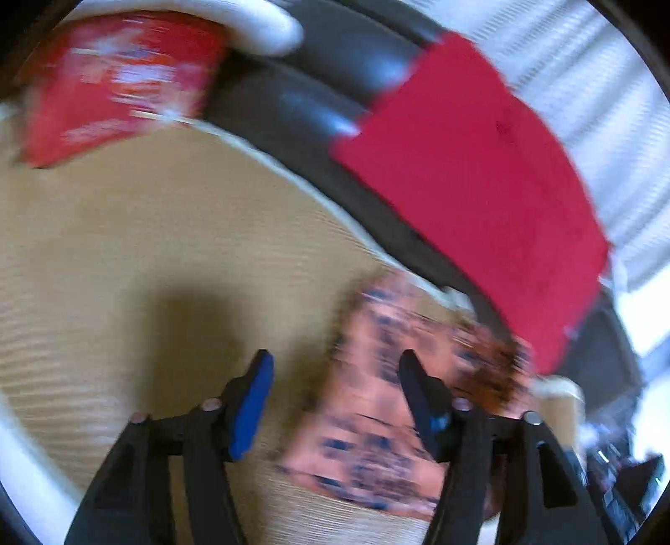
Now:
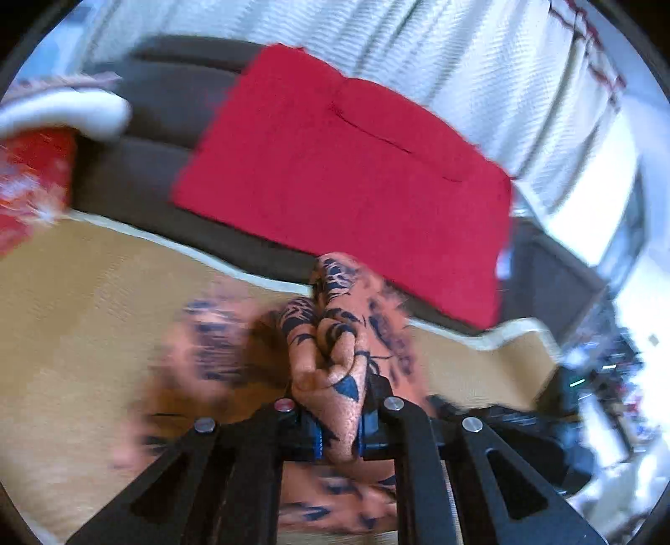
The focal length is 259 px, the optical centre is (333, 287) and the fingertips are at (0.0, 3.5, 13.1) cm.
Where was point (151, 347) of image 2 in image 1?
[319, 322]
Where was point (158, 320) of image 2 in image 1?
[323, 292]
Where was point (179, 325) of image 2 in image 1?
[359, 313]
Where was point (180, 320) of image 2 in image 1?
[358, 306]
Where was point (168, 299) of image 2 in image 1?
[331, 270]
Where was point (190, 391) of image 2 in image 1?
[363, 386]
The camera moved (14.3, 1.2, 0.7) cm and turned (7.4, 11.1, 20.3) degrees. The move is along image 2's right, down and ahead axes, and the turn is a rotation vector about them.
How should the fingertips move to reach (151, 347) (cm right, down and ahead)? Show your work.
Match in image 1: (319, 322)
Lens distortion: too large to triangulate
Depth ≈ 20.1 cm
Right of the camera ≈ -17.8 cm
Down from the camera ≈ 5.9 cm
From the fingertips = (right, down, depth) - fingertips = (-17.8, 5.9, 20.1) - (0.0, 3.5, 13.1) = (-17.8, 2.4, 7.0) cm
Is that point where the fingertips would close? no
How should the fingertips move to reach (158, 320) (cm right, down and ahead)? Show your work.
Match in image 1: (323, 292)
Lens distortion: too large to triangulate
Depth ≈ 23.1 cm
Right of the camera ≈ -19.1 cm
Down from the camera ≈ 3.7 cm
From the fingertips = (right, down, depth) - fingertips = (-19.1, 3.7, 23.1) - (0.0, 3.5, 13.1) = (-19.1, 0.2, 10.0) cm
Is that point where the fingertips would close? no
